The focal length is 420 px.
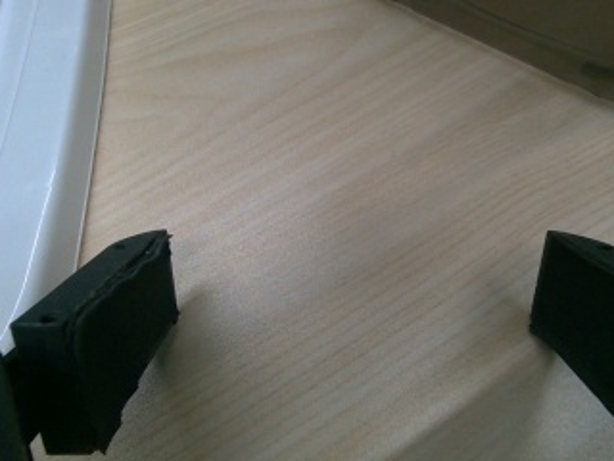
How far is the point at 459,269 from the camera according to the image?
10.6cm

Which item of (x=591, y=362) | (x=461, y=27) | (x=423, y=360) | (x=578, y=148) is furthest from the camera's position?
(x=461, y=27)

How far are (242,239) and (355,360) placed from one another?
0.04 meters

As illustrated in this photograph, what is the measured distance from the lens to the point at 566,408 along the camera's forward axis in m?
0.09

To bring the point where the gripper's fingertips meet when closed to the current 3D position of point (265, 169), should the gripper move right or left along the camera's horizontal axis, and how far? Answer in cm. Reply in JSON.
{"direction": "left", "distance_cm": 2.5}

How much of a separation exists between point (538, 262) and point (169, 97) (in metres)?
0.12

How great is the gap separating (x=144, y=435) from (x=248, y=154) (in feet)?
0.25

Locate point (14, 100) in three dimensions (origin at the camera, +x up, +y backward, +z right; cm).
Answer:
(3.9, -12.6, -8.9)

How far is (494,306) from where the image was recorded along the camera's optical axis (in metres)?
0.10

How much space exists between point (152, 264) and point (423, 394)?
0.212 ft

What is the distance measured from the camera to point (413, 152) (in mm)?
123

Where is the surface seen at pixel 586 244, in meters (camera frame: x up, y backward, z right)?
(-0.003, -0.077, 0.053)

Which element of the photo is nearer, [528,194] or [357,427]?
[357,427]

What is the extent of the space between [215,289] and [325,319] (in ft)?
0.09

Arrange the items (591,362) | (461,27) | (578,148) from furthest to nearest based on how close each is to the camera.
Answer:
1. (461,27)
2. (578,148)
3. (591,362)

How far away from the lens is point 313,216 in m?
0.11

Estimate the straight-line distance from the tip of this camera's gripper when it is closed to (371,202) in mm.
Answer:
15

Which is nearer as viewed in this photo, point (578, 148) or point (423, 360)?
point (423, 360)

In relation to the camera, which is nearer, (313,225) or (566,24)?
(313,225)

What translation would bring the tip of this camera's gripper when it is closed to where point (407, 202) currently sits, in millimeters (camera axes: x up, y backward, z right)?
(14, -3, 15)

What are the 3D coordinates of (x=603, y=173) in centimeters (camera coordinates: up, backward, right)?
(1.6, -11.8, 8.6)

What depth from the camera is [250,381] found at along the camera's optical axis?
0.10 meters

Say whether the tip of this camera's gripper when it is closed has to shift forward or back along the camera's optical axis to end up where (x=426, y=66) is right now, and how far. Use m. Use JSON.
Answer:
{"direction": "forward", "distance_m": 0.026}

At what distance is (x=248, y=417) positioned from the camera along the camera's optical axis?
0.301 ft

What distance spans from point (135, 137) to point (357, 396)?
0.10 m

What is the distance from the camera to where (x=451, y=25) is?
0.486ft

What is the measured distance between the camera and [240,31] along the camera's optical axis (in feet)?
0.49
